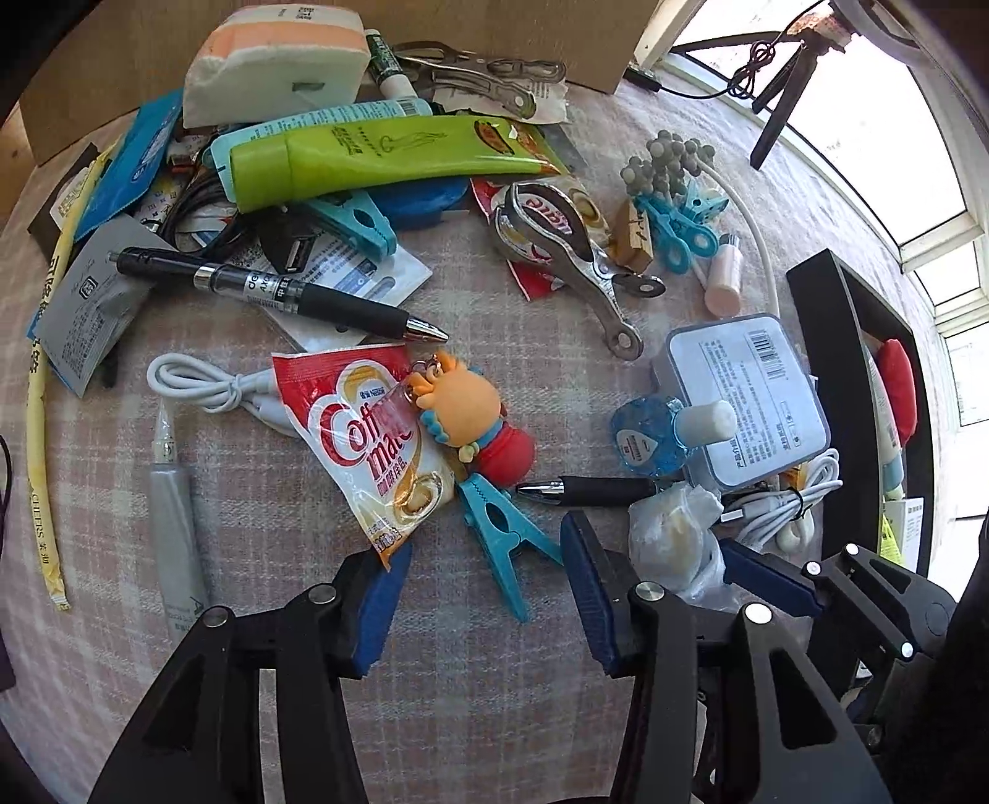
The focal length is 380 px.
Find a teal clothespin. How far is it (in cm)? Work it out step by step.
Location: (502, 534)
Edge pixels: (486, 554), (538, 528)
Span in pixels = √((538 − 486)² + (554 − 528)²) = 58 px
True span ≈ 1.9 cm
Distance from the camera = focal length × true span ÷ span in pixels = 380 × 1.9 ÷ 58 = 12.4 cm
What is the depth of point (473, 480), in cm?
11.8
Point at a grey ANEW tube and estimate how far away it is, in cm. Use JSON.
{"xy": [170, 503], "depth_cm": 9.2}
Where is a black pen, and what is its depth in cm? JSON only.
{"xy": [286, 294], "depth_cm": 10.5}
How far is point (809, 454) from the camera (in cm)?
11.1
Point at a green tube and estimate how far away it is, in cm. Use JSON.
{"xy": [300, 163], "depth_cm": 9.1}
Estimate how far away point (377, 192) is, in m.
0.122
